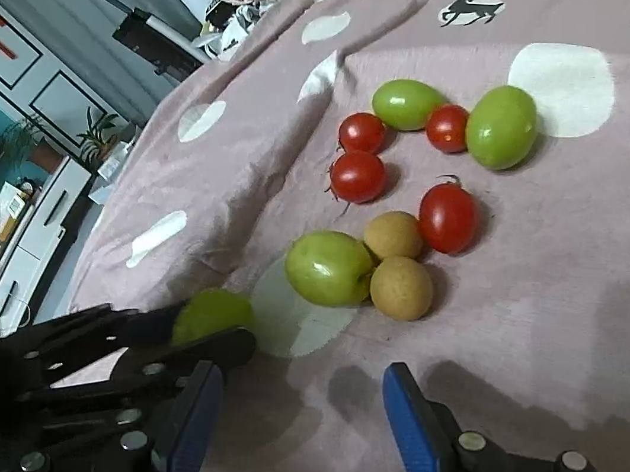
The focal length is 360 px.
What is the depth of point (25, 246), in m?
1.568
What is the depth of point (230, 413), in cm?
17.5
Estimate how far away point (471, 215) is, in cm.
14.3
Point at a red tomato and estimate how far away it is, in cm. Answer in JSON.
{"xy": [446, 122], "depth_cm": 17.1}
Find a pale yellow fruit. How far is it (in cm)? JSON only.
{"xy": [400, 285], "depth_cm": 14.0}
